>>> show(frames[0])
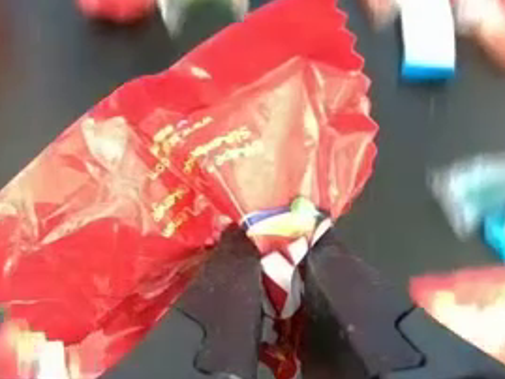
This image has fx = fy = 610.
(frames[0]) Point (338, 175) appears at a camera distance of 10.4 cm.
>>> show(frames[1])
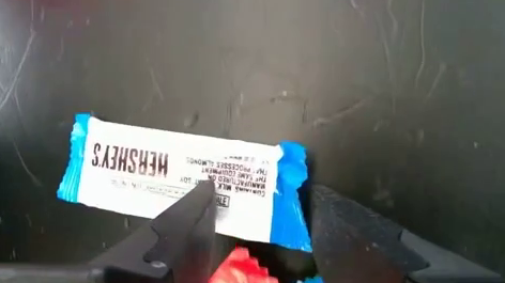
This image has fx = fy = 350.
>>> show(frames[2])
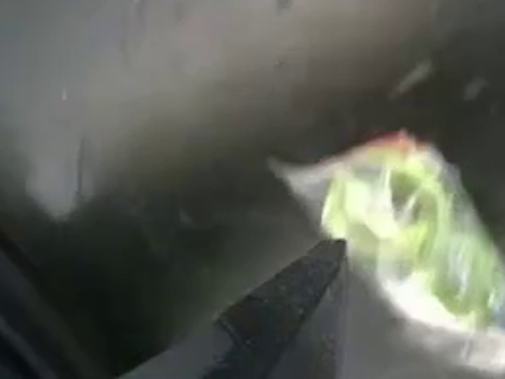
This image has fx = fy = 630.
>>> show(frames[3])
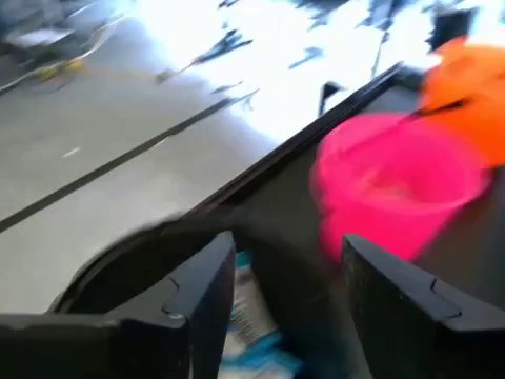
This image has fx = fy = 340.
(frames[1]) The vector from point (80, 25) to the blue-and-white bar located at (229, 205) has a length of 9.4 cm.
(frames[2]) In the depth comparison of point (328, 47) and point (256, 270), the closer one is point (328, 47).
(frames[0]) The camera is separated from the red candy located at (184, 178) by 10.0 cm.
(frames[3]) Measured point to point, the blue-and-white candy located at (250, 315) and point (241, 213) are 19.4 cm apart.
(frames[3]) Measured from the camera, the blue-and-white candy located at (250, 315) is 24.8 cm away.
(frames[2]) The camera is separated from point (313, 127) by 14.8 cm.
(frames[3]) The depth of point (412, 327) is 6.6 cm.
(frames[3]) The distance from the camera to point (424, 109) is 49.6 cm.
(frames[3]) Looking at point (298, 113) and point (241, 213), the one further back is point (298, 113).
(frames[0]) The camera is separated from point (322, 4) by 10.5 cm.
